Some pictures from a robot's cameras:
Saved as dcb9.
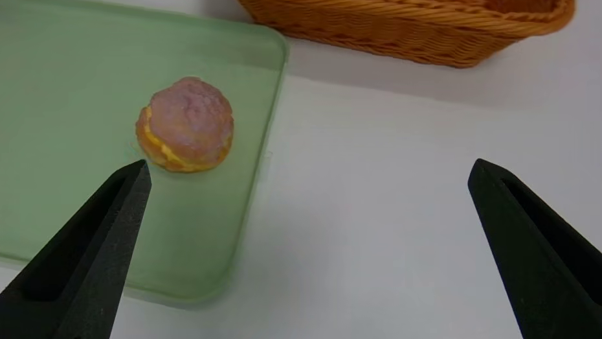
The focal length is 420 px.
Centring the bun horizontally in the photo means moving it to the right.
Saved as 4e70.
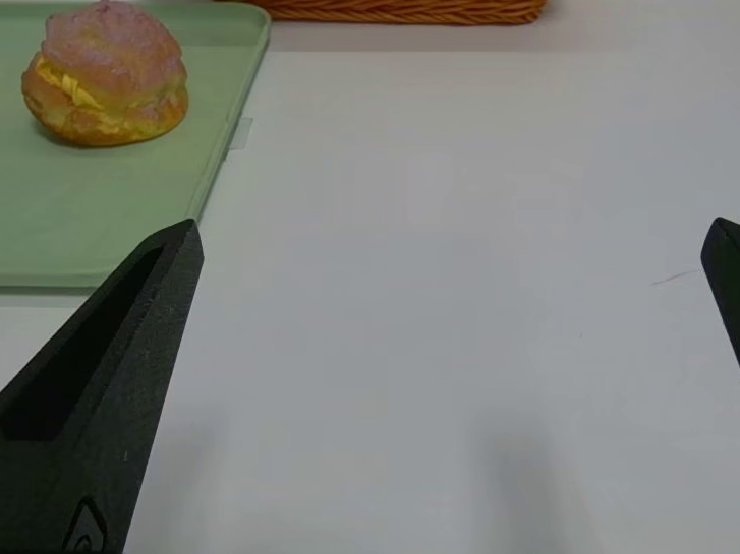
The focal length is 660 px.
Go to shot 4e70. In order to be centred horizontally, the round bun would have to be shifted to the right.
